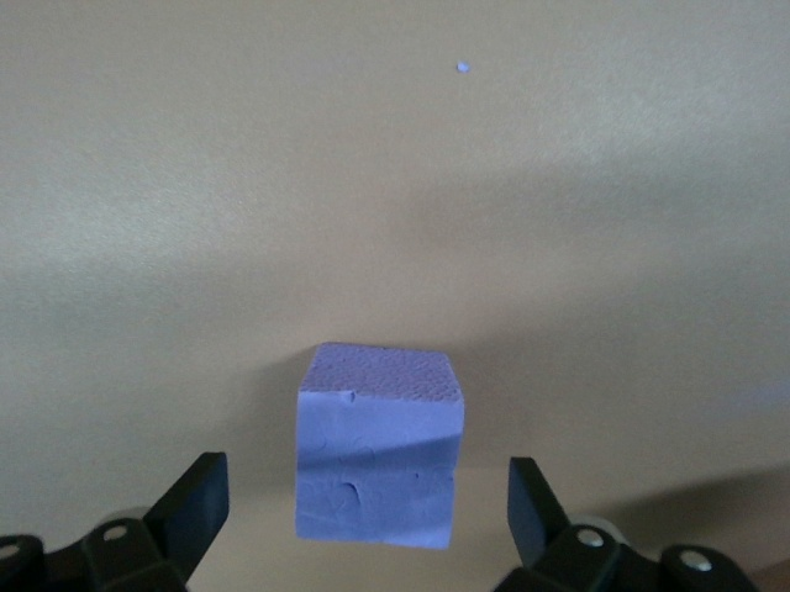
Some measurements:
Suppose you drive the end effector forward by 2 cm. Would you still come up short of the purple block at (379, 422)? No.
